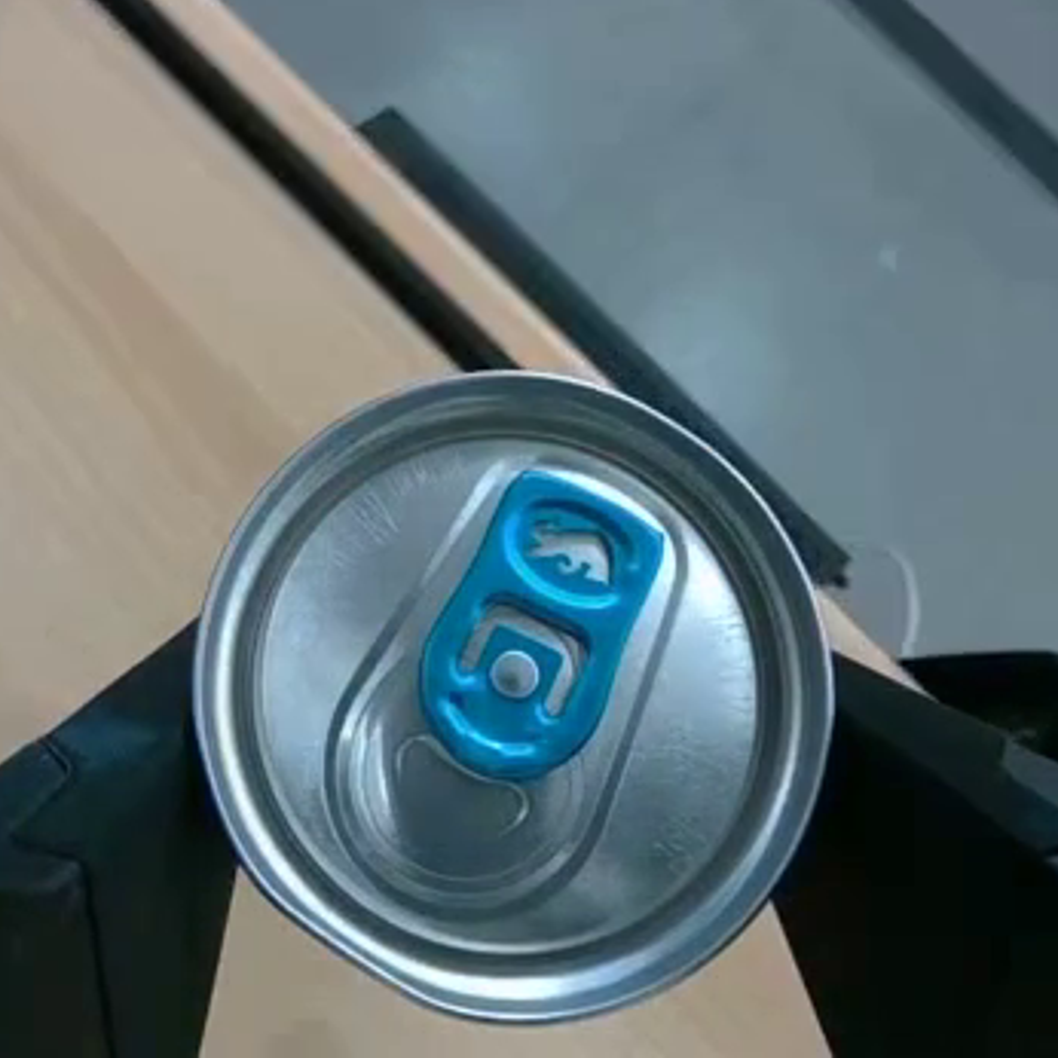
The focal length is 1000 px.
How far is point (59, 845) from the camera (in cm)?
6.0
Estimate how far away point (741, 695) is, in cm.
7.9
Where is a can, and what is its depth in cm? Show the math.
Location: (518, 665)
Edge pixels: (237, 532), (789, 854)
Size in pixels = sqrt((789 - 237)**2 + (854 - 532)**2) = 639 px
True size ~ 5.0 cm
Depth = focal length * true size / size in pixels = 1000 * 5.0 / 639 = 7.8 cm
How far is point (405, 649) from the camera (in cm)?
8.0
